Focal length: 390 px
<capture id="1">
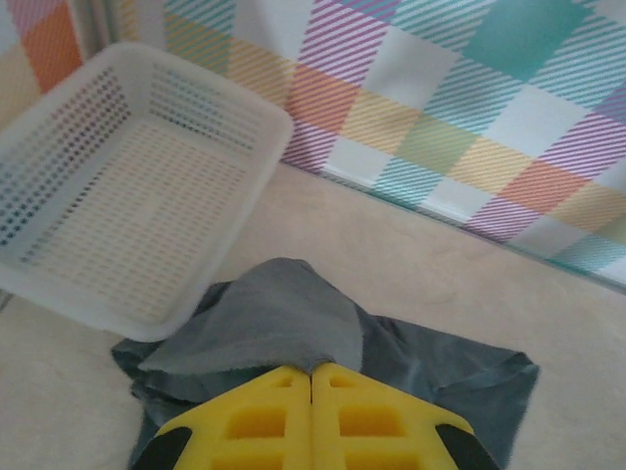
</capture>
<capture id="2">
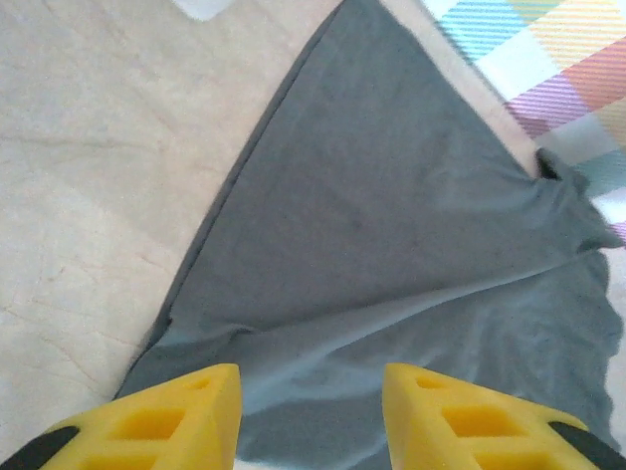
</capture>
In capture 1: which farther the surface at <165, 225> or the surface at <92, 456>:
The surface at <165, 225>.
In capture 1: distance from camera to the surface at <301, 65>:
49.8 cm.
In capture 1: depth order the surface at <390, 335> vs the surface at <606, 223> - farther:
The surface at <606, 223>.
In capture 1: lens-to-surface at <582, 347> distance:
60.6 cm.
